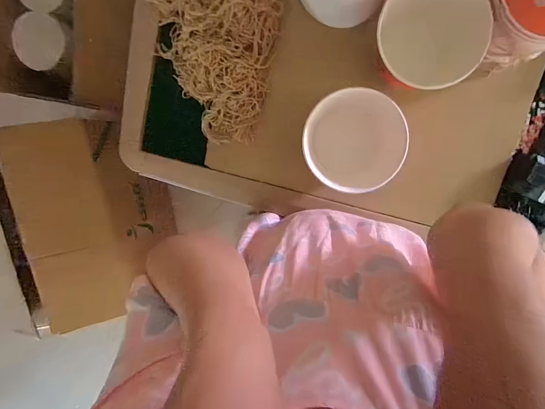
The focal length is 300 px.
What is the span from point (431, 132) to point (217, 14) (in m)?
0.520

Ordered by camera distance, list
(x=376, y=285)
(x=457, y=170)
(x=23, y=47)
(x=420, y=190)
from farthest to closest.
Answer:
(x=23, y=47) > (x=420, y=190) > (x=457, y=170) > (x=376, y=285)

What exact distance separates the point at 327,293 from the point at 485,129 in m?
0.518

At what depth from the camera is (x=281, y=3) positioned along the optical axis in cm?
53.4

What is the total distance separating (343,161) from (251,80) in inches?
9.06

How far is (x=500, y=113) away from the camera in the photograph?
1.776 feet

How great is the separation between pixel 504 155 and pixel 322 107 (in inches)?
15.57

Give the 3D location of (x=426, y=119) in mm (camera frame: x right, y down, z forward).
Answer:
(364, -201, 670)

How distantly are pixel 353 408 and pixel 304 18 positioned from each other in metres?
0.600

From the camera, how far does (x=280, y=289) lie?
322 millimetres

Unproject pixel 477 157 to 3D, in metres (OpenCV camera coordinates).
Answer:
(0.438, -0.101, 0.600)

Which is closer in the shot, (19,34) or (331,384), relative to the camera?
(331,384)

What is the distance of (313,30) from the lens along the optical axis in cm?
55.8

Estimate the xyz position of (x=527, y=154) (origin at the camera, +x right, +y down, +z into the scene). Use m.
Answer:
(0.495, -0.097, 0.538)

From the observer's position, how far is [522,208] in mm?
539

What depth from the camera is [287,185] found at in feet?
2.144

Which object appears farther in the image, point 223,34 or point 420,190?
point 420,190

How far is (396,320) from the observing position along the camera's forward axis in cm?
27.9

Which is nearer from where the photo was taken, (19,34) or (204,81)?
(204,81)

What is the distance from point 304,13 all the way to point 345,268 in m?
0.478

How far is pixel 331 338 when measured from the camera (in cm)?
27.1

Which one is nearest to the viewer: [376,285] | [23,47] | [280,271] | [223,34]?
[376,285]

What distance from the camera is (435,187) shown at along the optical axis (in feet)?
2.274
